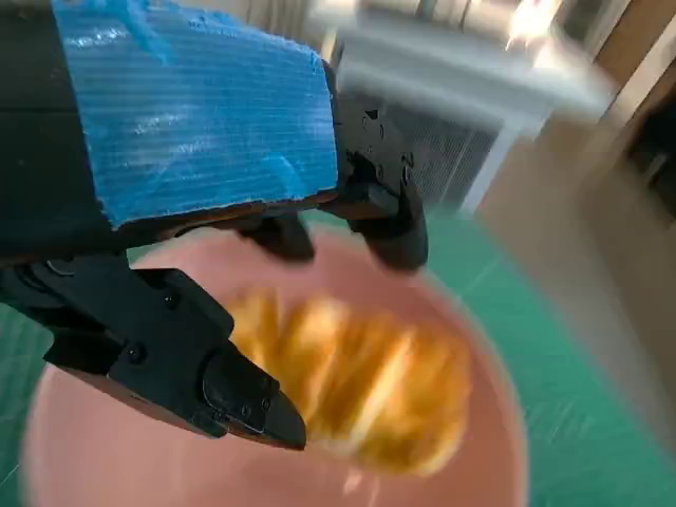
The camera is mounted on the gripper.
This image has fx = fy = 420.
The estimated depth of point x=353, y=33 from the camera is 0.891 metres.
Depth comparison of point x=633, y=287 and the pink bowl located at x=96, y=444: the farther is point x=633, y=287.
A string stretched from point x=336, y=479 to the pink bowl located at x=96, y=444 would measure 0.128 metres.
